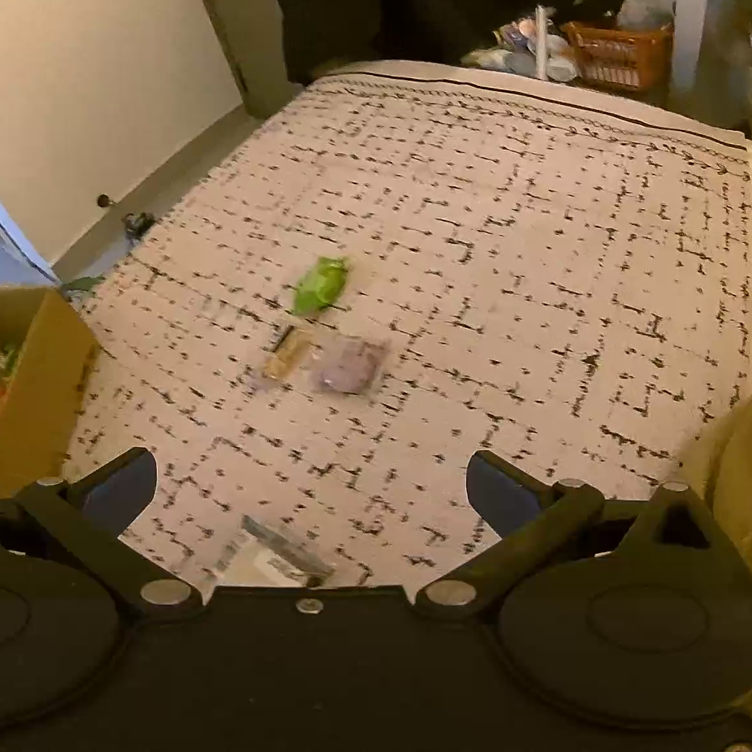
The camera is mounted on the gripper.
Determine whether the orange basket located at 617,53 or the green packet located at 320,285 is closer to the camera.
the green packet
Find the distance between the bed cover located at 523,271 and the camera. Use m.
about 0.339 m
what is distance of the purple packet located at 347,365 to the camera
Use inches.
about 12.5 in
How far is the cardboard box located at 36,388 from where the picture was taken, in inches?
about 13.5 in
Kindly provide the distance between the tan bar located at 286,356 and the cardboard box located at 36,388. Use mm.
about 203 mm
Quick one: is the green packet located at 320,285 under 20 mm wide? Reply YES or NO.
NO
